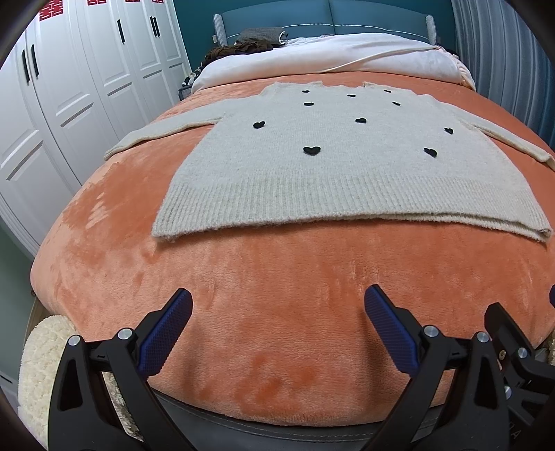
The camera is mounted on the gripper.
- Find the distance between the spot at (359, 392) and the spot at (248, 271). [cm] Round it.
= 11
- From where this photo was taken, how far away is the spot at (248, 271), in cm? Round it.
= 15
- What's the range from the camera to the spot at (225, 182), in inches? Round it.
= 8
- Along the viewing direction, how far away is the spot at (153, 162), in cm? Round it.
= 32
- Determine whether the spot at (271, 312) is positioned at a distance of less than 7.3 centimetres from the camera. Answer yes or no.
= no
